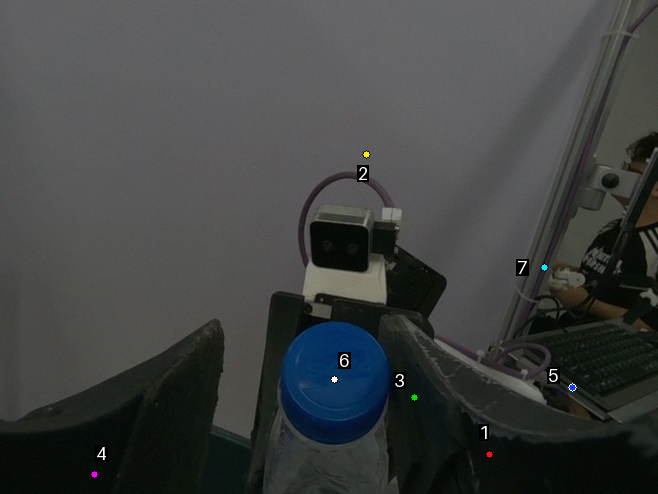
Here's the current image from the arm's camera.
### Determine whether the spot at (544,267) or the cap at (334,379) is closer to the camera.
The cap at (334,379).

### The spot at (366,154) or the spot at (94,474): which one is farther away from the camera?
The spot at (366,154).

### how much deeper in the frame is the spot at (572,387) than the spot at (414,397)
About 0.512 m.

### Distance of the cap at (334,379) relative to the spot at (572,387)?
About 0.619 m.

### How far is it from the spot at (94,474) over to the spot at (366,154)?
About 0.640 m.

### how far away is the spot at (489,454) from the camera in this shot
About 0.057 m.

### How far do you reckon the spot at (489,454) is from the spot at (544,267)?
About 0.718 m.

